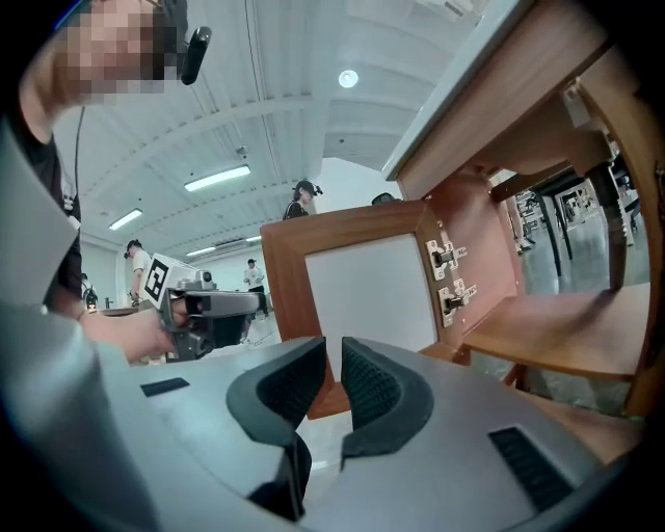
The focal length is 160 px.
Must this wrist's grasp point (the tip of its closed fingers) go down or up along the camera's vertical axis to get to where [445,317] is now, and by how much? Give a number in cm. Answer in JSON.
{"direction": "down", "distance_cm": 4.0}

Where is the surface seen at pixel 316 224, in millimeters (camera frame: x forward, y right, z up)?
(205, -23, 48)

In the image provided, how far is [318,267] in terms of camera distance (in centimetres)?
20.5

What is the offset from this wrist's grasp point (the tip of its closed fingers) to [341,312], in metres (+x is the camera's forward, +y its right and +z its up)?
(0.095, 0.017, -0.015)

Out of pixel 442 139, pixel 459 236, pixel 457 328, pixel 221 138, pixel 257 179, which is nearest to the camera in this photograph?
pixel 442 139

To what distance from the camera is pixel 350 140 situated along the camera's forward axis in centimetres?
595.1

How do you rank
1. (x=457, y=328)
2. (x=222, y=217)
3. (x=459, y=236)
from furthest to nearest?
(x=222, y=217)
(x=459, y=236)
(x=457, y=328)

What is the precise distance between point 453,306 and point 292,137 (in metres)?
2.998

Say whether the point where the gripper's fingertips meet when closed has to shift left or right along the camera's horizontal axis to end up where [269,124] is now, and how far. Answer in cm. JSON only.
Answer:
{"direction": "left", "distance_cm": 93.9}

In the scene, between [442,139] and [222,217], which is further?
[222,217]

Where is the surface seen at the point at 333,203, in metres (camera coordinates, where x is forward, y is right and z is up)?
(3.374, -0.020, 1.287)

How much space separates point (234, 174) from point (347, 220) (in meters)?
2.859

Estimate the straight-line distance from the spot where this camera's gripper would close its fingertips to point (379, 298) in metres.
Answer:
0.124

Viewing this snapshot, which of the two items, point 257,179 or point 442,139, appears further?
point 257,179

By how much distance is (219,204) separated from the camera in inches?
122.53

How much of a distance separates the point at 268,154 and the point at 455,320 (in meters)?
3.235

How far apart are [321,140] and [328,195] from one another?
1340 millimetres

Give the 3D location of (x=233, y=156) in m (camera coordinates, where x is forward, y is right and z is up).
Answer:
(2.093, -1.703, 1.768)

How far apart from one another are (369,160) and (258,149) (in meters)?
6.572

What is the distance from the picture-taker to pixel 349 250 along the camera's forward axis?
0.212 metres

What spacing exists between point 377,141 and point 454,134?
8396 millimetres

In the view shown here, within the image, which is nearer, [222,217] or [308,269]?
[308,269]

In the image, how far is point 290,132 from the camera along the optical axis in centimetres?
204.0

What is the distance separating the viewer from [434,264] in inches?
8.95

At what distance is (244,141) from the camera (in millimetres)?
1921

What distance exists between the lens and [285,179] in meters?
3.174

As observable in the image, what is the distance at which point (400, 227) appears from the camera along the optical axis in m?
0.226
